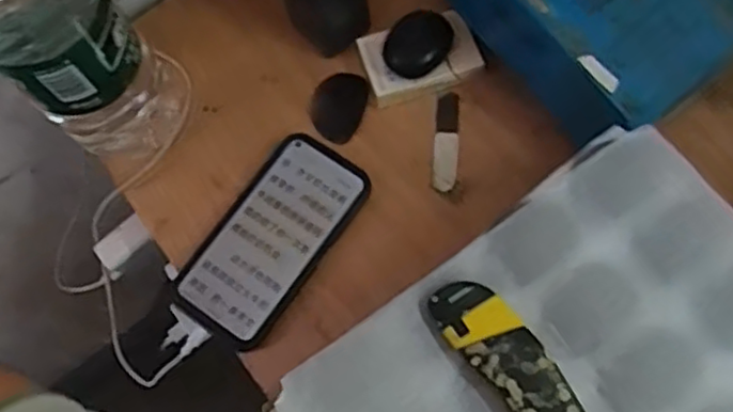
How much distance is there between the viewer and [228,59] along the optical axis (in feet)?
2.033

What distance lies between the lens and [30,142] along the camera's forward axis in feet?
2.282

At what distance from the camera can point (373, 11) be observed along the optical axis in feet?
2.030

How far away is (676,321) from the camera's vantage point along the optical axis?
416mm

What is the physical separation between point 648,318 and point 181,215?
1.183ft

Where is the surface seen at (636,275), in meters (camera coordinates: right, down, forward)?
(0.161, 0.042, 0.425)

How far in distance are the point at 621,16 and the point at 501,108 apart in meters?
0.127

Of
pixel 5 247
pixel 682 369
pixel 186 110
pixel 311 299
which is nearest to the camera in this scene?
pixel 682 369

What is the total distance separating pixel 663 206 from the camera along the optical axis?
0.433 metres

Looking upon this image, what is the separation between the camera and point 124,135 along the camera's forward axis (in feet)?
1.894

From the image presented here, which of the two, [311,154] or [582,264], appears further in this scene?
[311,154]

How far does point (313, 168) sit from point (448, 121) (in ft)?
0.381

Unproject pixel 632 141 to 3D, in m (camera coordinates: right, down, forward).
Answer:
(0.165, -0.040, 0.446)

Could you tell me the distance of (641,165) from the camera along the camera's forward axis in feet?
1.445

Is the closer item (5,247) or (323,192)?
(323,192)

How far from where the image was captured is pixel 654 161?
1.444 feet

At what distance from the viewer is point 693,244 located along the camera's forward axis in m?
0.427

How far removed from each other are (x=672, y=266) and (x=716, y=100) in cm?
20.7

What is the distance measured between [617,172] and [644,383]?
127 millimetres

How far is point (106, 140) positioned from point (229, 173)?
0.321 ft

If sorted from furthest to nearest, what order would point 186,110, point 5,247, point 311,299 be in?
point 5,247, point 186,110, point 311,299

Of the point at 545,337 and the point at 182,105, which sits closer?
the point at 545,337

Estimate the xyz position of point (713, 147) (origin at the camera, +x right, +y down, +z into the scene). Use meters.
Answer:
(0.272, -0.046, 0.559)
